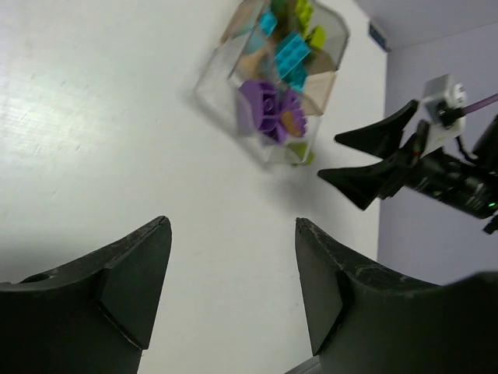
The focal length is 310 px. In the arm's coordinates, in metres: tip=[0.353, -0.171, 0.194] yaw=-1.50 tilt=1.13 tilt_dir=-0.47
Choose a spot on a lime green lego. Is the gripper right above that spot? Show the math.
Lime green lego: at (317, 37)
Where the gripper would land: (91, 209)
Offset right in the image ≈ 0.313 m
Offset up in the image ≈ 0.255 m
Image right, in the arm's axes = (cos(yaw), sin(yaw)) = (cos(-1.50), sin(-1.50)) = (0.071, -0.997)
Image up, in the arm's axes = (-sin(yaw), cos(yaw)) = (0.997, 0.071)
Move = offset right * image right + offset up * image up = 0.313 * (0.071, -0.997) + 0.255 * (0.997, 0.071) = (0.276, -0.294) m
Target = tip + move = (0.353, -0.171) + (0.276, -0.294) = (0.629, -0.465) m
Length of the move = sqrt(0.276^2 + (-0.294)^2) = 0.403 m
Lined up (within 0.02 m)? 0.403 >= 0.02, so no
